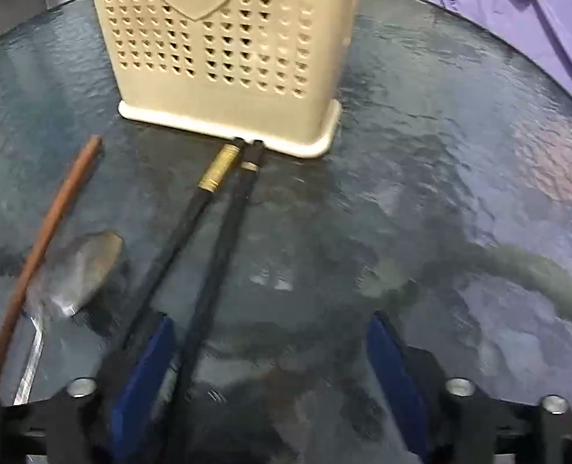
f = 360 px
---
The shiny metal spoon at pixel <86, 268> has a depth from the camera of 12.8 cm.
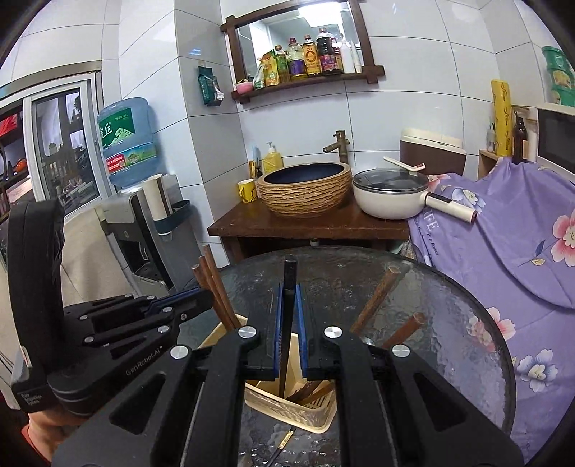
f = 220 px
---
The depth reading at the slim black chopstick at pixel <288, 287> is 11.9 cm.
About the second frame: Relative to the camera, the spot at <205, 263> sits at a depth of 21.8 cm.
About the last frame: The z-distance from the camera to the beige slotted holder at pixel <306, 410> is 13.2 cm.
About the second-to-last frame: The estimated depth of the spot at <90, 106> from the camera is 20.9 cm.
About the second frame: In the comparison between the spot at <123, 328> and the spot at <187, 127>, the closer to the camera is the spot at <123, 328>.
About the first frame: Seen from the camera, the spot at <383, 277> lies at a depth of 14.9 cm.
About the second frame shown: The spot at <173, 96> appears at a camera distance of 72.6 cm.
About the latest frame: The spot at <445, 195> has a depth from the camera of 56.5 cm.
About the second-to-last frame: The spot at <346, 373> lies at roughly 12.3 cm from the camera.
